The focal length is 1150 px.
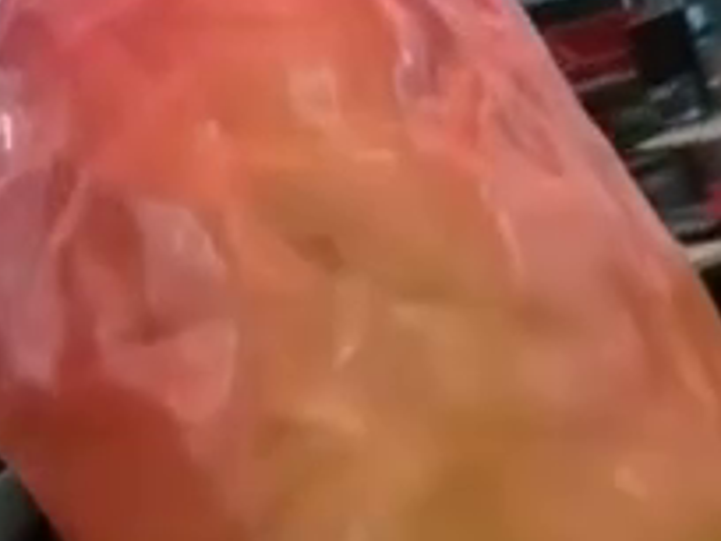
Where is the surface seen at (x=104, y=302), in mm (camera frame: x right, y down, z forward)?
(-18, 2, 80)

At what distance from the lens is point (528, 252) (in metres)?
0.079

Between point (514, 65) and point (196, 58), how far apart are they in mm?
24

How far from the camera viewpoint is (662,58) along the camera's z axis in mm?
4843

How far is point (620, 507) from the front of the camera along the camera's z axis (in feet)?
0.244

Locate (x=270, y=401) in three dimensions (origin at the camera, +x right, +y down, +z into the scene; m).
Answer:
(-0.006, 0.009, 0.074)

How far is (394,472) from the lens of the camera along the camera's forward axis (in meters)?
0.072

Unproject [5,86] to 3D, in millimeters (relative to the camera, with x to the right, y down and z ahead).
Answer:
(-29, -15, 91)

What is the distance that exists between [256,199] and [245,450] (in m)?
0.017

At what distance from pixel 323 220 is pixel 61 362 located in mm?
22

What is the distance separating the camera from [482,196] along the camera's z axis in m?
0.079

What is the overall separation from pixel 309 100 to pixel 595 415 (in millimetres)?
29

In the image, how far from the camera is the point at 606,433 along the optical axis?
0.249 feet

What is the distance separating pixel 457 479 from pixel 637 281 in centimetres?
2.1

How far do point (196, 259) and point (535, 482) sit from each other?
0.027 m

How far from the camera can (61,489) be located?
83 millimetres

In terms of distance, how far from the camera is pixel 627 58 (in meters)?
4.883

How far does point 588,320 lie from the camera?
0.257ft
